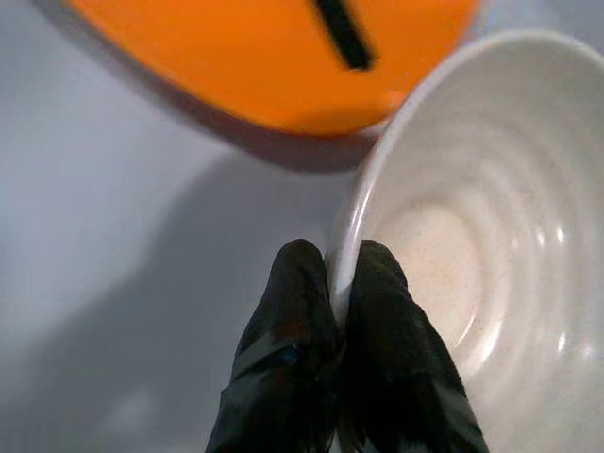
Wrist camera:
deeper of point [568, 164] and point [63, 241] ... Point [568, 164].
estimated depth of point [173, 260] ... 13.2 cm.
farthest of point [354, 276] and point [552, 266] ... Point [552, 266].
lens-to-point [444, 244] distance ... 14.8 cm.
